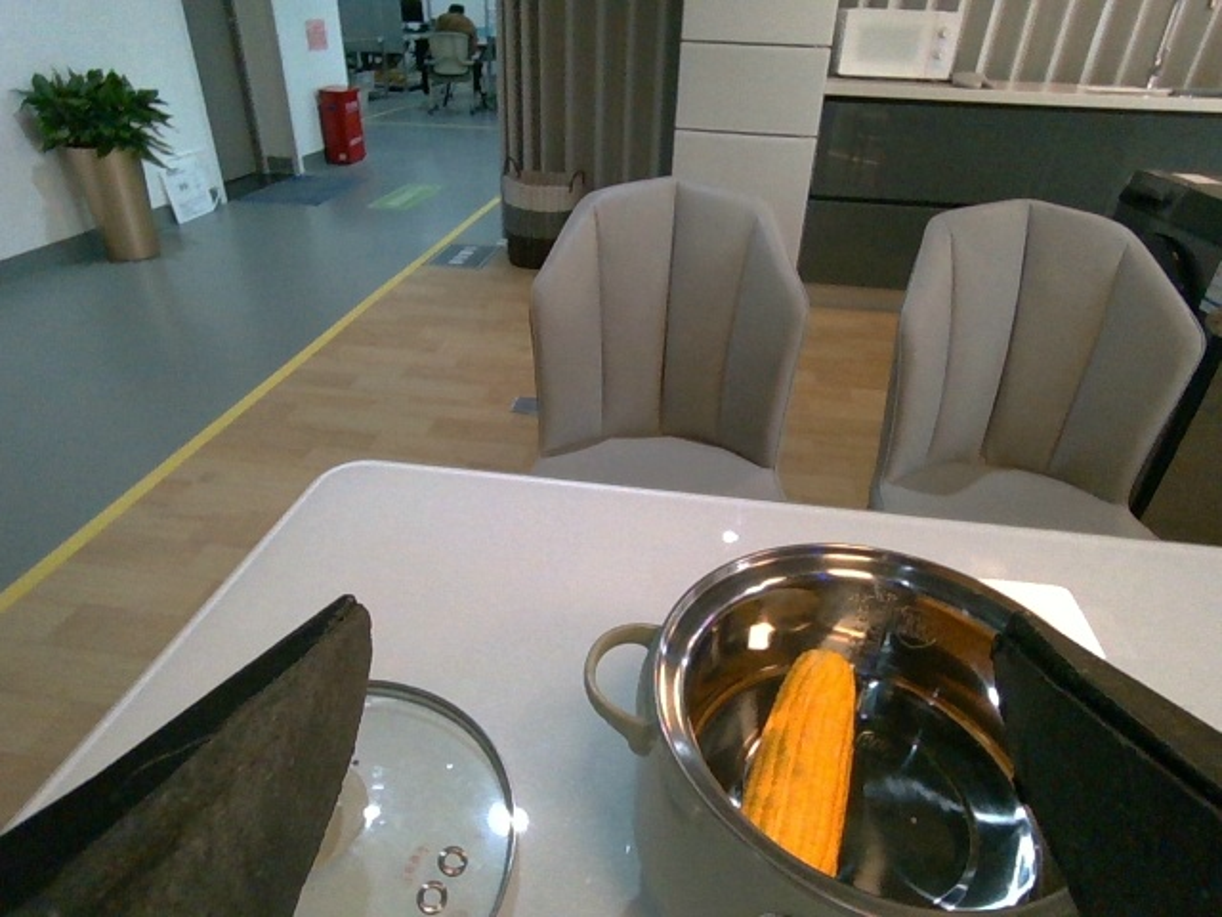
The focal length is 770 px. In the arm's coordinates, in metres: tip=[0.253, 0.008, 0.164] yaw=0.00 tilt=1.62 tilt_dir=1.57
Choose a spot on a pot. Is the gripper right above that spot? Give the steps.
Pot: at (669, 841)
Going straight down, the gripper lands: below the picture
Gap right in the picture ≈ 0.028 m
Gap up in the picture ≈ 0.158 m
Picture right, in the arm's axes = (cos(yaw), sin(yaw)) = (cos(0.00), sin(0.00)) = (1.000, 0.000)
Picture up, in the arm's axes = (-sin(yaw), cos(yaw)) = (0.000, 1.000)
Move = gap right × picture right + gap up × picture up = 0.028 × (1.000, 0.000) + 0.158 × (0.000, 1.000) = (0.028, 0.158) m
Goal = tip + move = (0.253, 0.008) + (0.028, 0.158) = (0.281, 0.166) m
Distance to move = √(0.028² + 0.158²) = 0.160 m
Lined up (within 0.02 m)? 0.160 ≥ 0.02, so no
